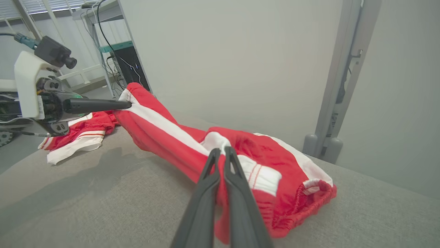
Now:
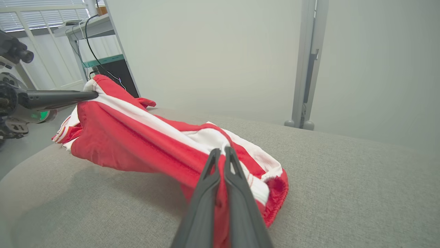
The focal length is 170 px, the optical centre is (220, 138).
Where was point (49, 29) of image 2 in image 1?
[71, 10]
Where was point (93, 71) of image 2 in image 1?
[110, 56]
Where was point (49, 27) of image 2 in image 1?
[70, 8]
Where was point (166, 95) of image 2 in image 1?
[176, 89]
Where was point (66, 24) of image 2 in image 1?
[82, 6]
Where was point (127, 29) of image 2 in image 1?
[135, 14]
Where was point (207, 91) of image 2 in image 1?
[217, 90]
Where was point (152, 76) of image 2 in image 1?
[161, 68]
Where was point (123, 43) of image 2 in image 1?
[132, 31]
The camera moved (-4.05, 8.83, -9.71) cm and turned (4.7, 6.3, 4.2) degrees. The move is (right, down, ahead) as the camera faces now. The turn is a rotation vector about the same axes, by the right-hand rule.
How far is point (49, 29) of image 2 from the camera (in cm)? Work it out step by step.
Match in image 1: (71, 10)
Lens distortion: too large to triangulate
Depth ≈ 194.4 cm
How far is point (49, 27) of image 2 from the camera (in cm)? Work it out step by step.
Match in image 1: (70, 8)
Lens distortion: too large to triangulate
Depth ≈ 194.0 cm
